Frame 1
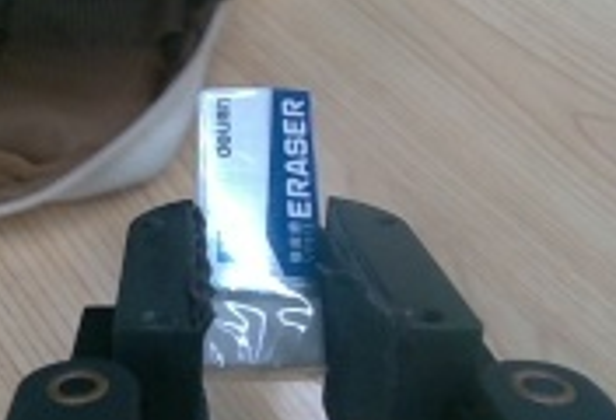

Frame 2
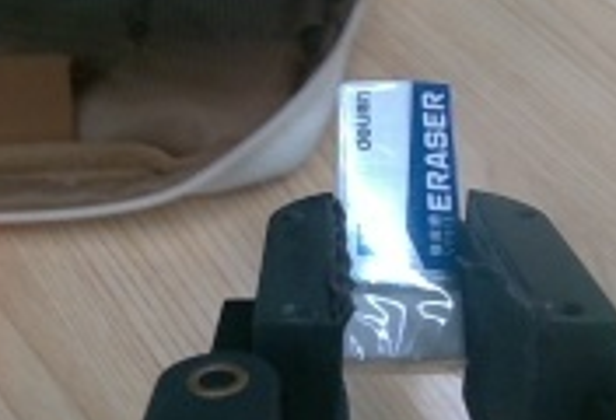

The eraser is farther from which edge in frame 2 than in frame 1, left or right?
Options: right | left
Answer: left
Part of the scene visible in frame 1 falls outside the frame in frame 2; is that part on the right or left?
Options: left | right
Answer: right
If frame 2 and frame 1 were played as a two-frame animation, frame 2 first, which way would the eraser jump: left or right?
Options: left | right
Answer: left
